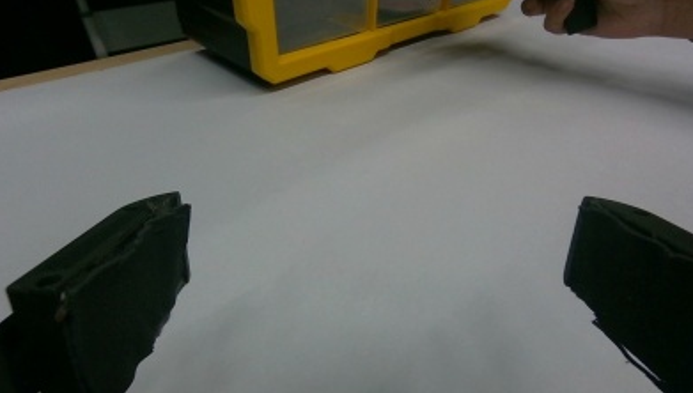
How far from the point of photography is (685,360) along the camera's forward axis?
0.065 m

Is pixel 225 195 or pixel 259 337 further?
pixel 225 195

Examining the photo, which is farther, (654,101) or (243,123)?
(654,101)

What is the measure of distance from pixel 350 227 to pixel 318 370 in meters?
0.076

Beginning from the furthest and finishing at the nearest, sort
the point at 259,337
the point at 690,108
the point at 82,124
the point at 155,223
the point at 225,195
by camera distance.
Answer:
the point at 690,108 → the point at 82,124 → the point at 225,195 → the point at 259,337 → the point at 155,223

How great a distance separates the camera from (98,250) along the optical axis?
0.063 m

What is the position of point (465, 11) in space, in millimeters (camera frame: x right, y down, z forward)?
(141, -220, 455)

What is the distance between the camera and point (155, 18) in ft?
4.855

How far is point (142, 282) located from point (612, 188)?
0.829 feet

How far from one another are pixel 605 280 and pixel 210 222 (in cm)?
17.1

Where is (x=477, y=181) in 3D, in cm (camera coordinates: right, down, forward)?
(7.8, -0.9, 23.0)

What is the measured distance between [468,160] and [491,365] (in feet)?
0.454

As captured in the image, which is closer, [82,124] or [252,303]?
[252,303]

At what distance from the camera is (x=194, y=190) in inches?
8.51

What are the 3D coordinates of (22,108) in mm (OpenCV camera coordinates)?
(-249, -67, 286)

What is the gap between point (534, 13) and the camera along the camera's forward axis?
14.20 inches

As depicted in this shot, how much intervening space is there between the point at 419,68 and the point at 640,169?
20.0 cm

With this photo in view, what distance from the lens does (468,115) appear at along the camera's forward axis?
0.971ft

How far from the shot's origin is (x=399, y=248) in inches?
7.33

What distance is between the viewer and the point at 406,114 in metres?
0.295

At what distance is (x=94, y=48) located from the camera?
4.528 ft

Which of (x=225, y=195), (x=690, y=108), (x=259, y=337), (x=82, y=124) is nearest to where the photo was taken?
(x=259, y=337)

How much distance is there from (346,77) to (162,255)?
29.9 cm
